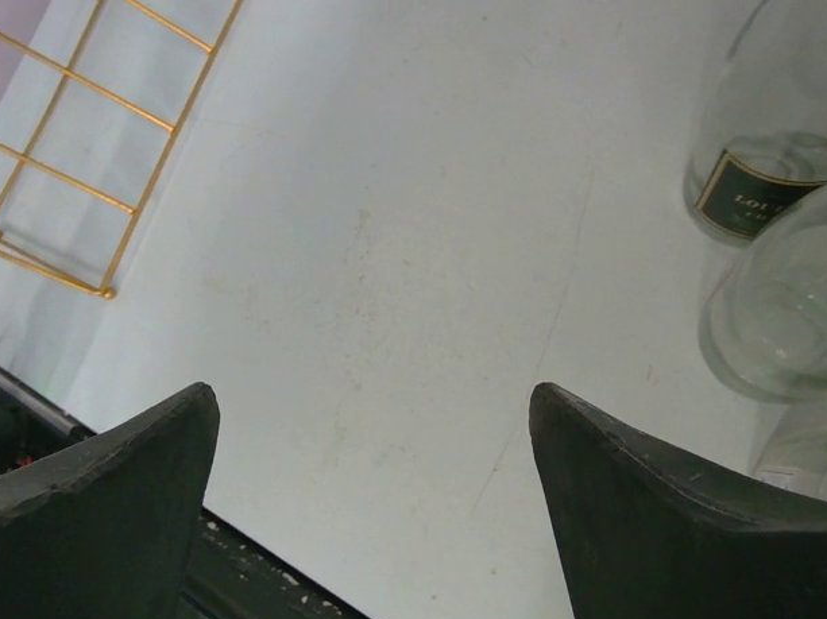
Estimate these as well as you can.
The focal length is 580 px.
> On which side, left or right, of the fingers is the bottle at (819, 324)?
right
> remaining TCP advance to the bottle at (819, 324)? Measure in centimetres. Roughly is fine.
6
